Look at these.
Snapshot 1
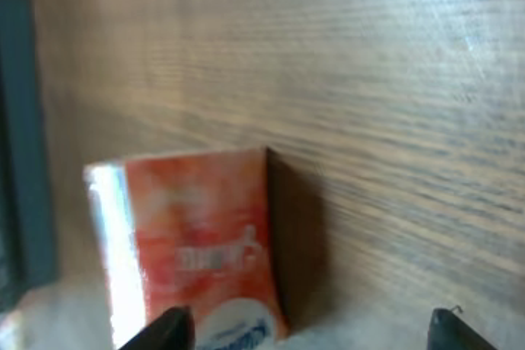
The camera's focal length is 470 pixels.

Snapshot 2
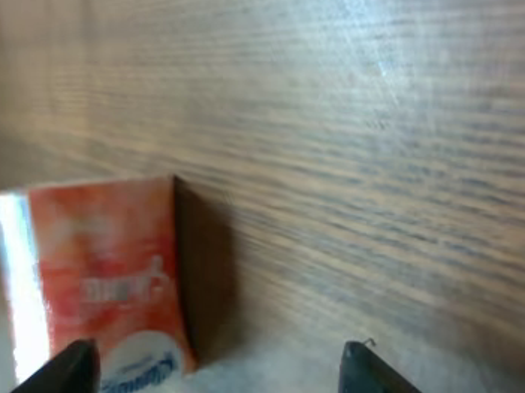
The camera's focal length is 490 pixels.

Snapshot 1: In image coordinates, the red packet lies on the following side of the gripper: left.
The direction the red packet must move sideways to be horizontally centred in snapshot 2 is right.
